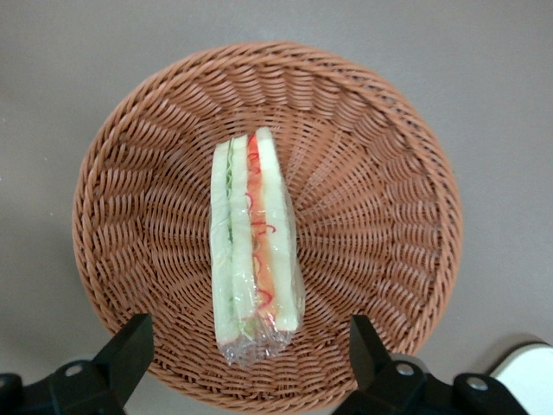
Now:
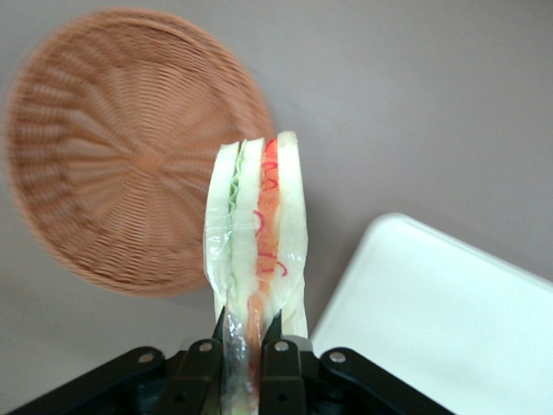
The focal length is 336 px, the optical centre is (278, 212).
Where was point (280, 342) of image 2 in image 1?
on the gripper
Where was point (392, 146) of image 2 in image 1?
out of view
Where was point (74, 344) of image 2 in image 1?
out of view
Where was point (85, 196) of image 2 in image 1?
[167, 264]
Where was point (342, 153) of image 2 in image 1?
[502, 263]
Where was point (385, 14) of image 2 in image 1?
out of view
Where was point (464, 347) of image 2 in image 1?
out of view
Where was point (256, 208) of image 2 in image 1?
moved
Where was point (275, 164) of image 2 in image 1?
moved
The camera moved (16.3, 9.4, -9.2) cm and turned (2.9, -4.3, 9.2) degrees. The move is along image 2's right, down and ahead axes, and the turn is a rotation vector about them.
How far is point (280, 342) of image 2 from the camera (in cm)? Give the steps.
In image 1: it moves with the camera, so can't triangulate
Depth ≈ 11.7 cm
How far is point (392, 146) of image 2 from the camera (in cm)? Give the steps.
In image 1: out of view, so can't triangulate
Depth ≈ 37.7 cm
